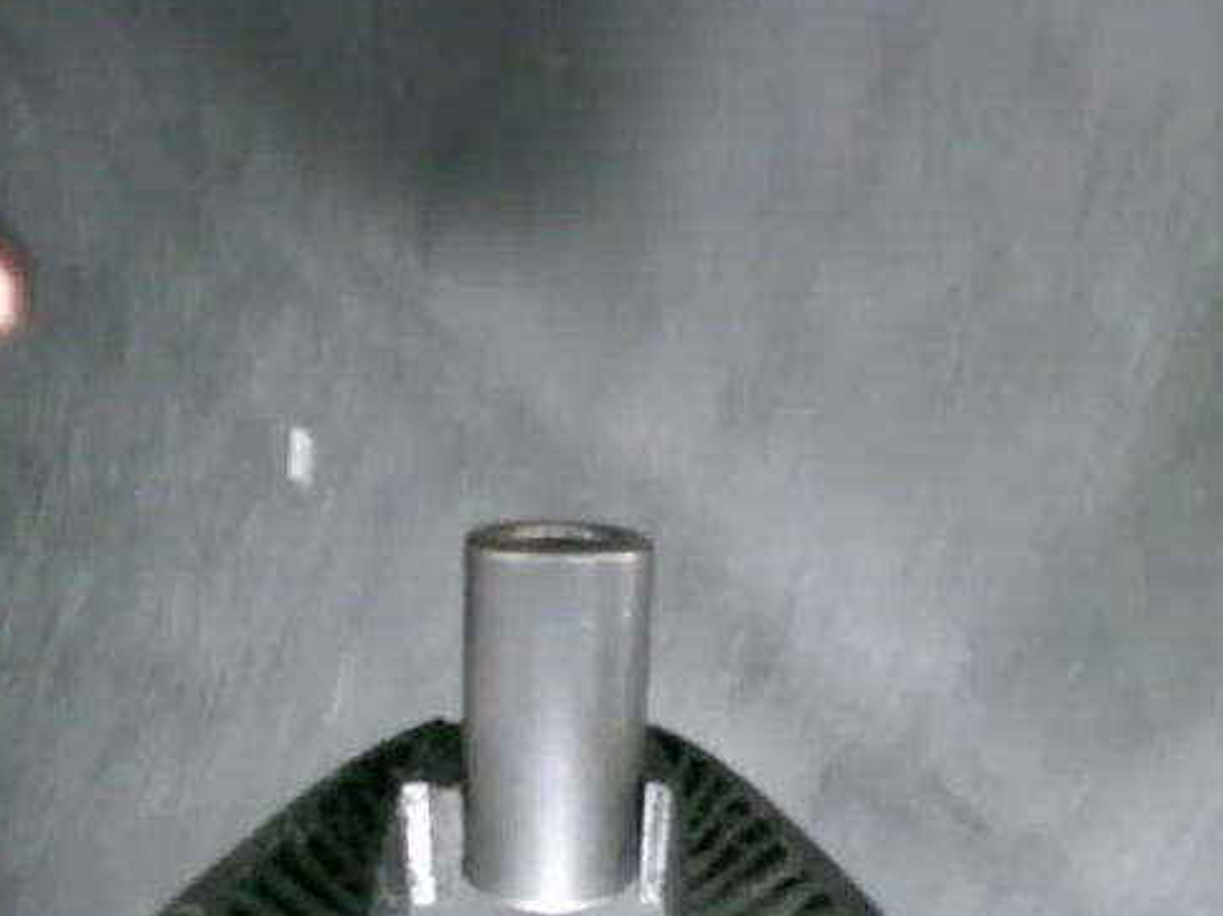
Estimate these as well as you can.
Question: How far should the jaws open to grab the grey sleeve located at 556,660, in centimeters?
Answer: Close to 2.0 centimeters.

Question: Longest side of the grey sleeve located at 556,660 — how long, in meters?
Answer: around 0.042 meters

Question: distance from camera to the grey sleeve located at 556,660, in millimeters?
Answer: Its depth is about 120 millimeters.

